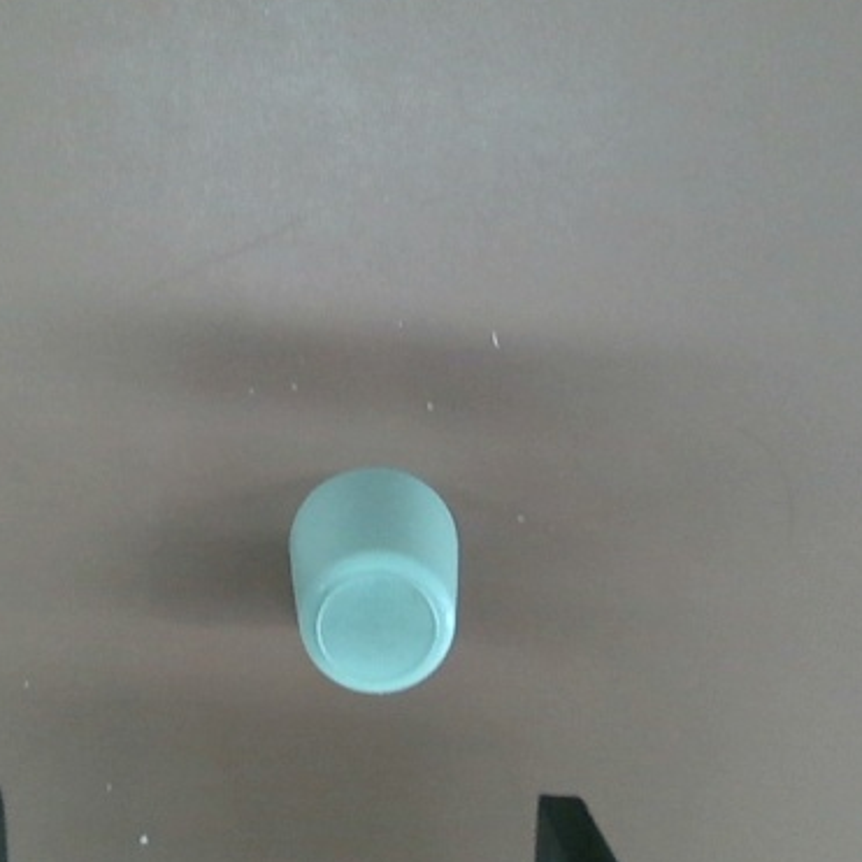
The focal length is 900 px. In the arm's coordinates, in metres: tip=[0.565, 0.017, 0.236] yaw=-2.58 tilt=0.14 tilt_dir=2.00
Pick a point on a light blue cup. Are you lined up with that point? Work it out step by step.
Light blue cup: at (372, 542)
Where the gripper would land: (320, 492)
Offset right in the image: about 0.021 m
Offset up in the image: about -0.004 m
Image right, in the arm's axes = (cos(yaw), sin(yaw)) = (cos(-2.58), sin(-2.58)) = (-0.846, -0.533)
Image up, in the arm's axes = (-sin(yaw), cos(yaw)) = (0.533, -0.846)
Move = offset right * image right + offset up * image up = 0.021 * (-0.846, -0.533) + (-0.004) * (0.533, -0.846) = (-0.020, -0.008) m
Target = tip + move = (0.565, 0.017) + (-0.020, -0.008) = (0.545, 0.009) m
Length of the move = sqrt((-0.020)^2 + (-0.008)^2) = 0.022 m
Lined up (within 0.02 m)? 0.022 >= 0.02, so no
